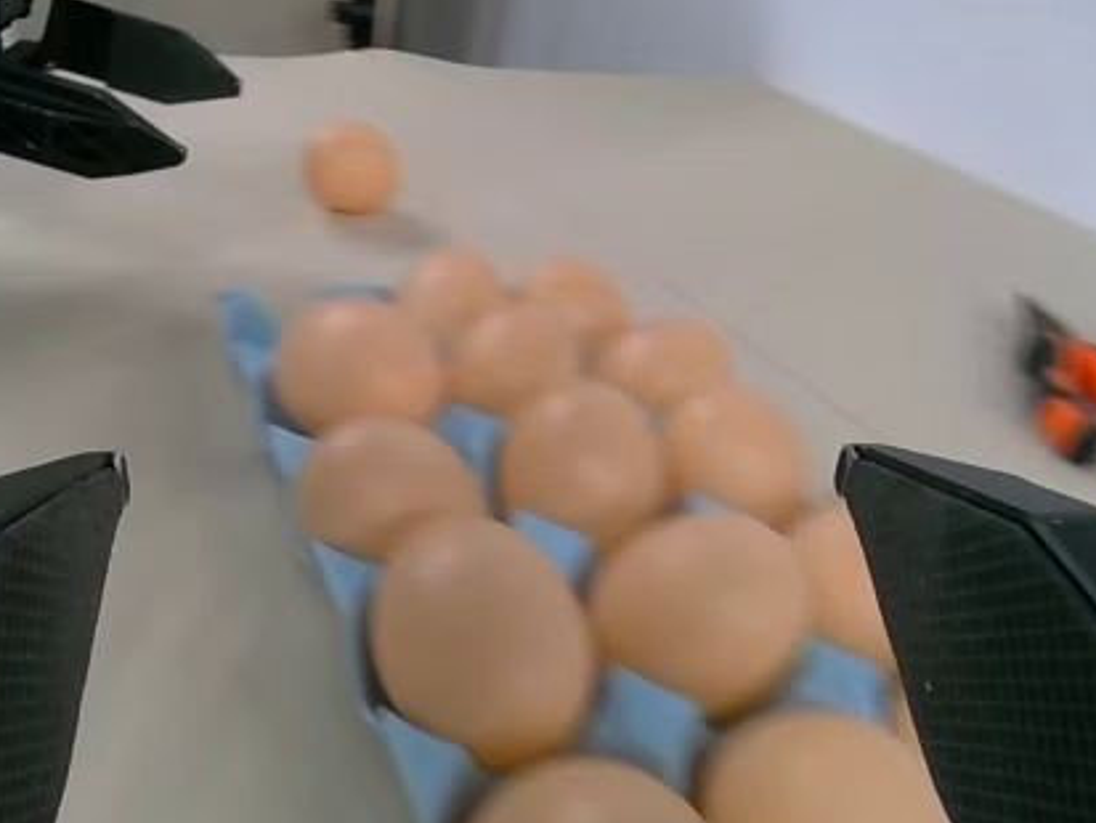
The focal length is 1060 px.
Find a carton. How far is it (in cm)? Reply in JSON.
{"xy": [253, 335], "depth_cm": 32.2}
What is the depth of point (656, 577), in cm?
22.5
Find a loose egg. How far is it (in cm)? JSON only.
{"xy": [354, 171], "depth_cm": 47.3}
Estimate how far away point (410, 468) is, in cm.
24.0
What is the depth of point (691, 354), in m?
0.318
